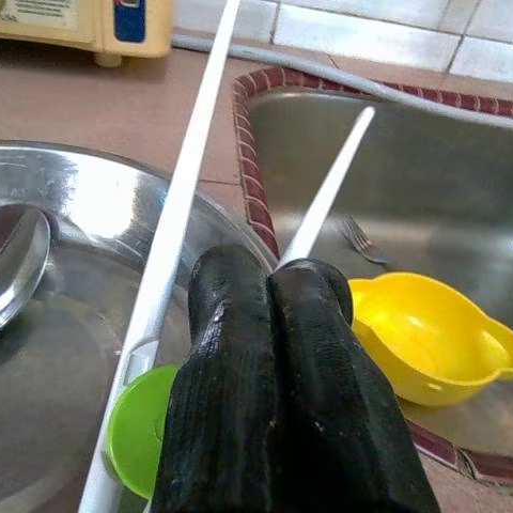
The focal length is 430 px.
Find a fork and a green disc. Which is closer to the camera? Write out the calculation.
Fork: at (360, 238), depth ≈ 43.8 cm
Green disc: at (138, 439), depth ≈ 7.5 cm
Depths: 7.5 < 43.8
Closer to the camera: green disc
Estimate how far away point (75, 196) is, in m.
0.174
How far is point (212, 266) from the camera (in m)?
0.093
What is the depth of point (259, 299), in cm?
7.8
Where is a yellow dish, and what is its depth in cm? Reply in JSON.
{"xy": [430, 341], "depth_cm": 33.5}
